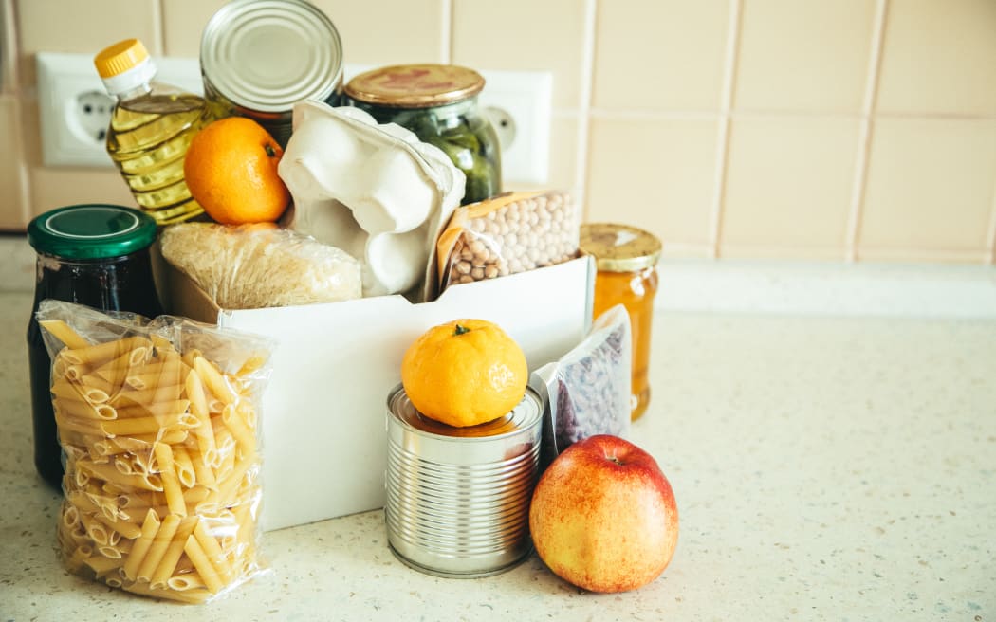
To grasp the bag of pasta located at <156, 448>, what opening width is needed?
Side to side, the width of the bag of pasta located at <156, 448> is about 4.7 inches.
Measure the dark glass jar located at <85, 279> for me, longest side.
Based on the photo, the length of the dark glass jar located at <85, 279> is estimated at 7.1 inches.
What width must the gripper clear to close on the dark glass jar located at <85, 279>?
The breadth of the dark glass jar located at <85, 279> is about 3.3 inches.
